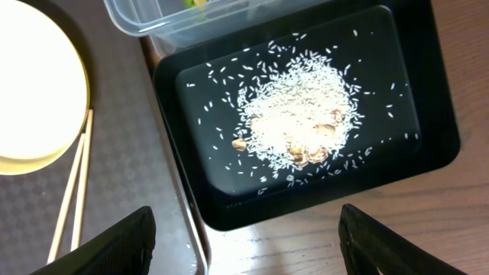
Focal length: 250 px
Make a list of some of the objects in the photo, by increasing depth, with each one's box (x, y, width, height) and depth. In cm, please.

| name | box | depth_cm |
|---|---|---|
| white plate | [0, 0, 88, 174] | 27.5 |
| white rice pile | [237, 52, 123, 119] | 27.8 |
| brown nut | [333, 108, 11, 14] | 27.8 |
| brown nut | [315, 125, 20, 10] | 28.0 |
| brown nut | [250, 117, 10, 14] | 28.1 |
| black tray | [154, 0, 306, 230] | 28.2 |
| brown nut | [290, 147, 13, 8] | 28.4 |
| brown nut | [311, 149, 18, 14] | 28.4 |
| brown nut | [232, 138, 15, 13] | 28.5 |
| wooden chopstick | [71, 110, 22, 141] | 29.0 |
| dark gray placemat | [0, 0, 196, 275] | 29.1 |
| wooden chopstick | [47, 134, 38, 130] | 29.9 |

